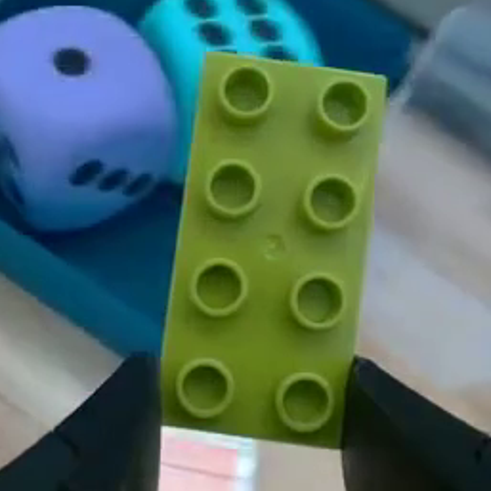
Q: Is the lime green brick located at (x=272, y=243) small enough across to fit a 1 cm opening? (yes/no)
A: no
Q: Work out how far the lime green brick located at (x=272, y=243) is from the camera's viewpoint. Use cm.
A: 10.3
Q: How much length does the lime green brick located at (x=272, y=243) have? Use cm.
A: 6.1
